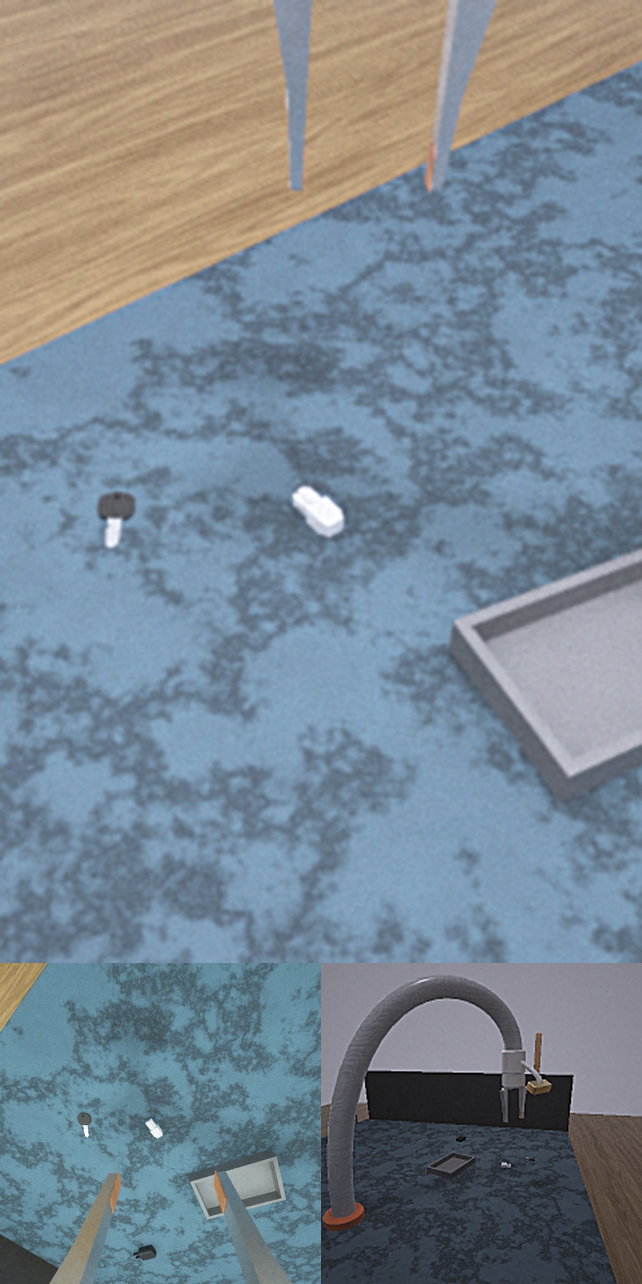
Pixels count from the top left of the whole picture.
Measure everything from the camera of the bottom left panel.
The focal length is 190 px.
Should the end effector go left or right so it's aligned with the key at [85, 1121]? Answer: left
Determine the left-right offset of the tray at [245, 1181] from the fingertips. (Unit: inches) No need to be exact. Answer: right: 6 inches
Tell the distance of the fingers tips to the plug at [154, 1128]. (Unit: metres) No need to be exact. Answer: roughly 0.18 metres
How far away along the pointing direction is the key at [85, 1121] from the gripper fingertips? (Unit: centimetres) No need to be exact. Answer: roughly 18 centimetres
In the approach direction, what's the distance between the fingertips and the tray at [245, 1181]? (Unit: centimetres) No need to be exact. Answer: roughly 18 centimetres
